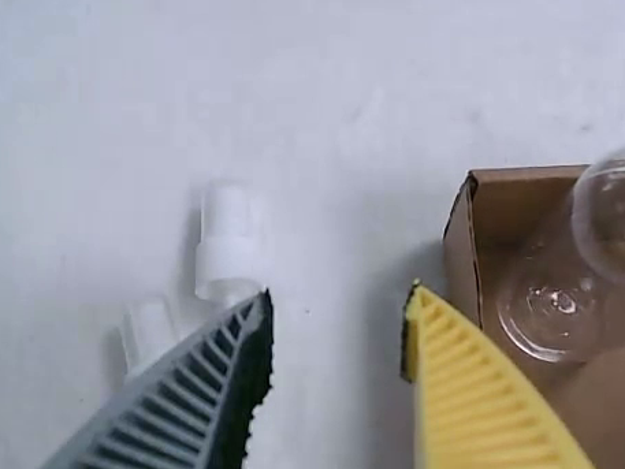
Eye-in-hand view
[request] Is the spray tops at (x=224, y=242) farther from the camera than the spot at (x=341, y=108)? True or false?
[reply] false
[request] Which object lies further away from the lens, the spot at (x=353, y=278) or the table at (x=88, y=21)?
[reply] the table at (x=88, y=21)
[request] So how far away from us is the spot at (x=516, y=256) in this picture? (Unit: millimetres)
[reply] 217 millimetres
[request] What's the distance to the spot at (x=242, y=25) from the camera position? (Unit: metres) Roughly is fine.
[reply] 0.26 metres
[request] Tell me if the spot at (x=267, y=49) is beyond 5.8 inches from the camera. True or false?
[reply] true
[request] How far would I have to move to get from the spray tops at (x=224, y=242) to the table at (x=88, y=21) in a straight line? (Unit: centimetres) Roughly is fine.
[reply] 13 centimetres
